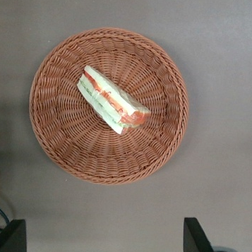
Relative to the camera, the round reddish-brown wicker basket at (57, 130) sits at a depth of 22.1 in.
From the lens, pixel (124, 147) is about 22.6 in away.
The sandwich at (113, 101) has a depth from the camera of 18.1 in.
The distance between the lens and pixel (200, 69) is 21.3 in.
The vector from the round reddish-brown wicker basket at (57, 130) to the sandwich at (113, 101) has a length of 6.4 in.
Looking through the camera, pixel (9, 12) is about 21.1 in away.
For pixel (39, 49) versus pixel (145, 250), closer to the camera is pixel (39, 49).
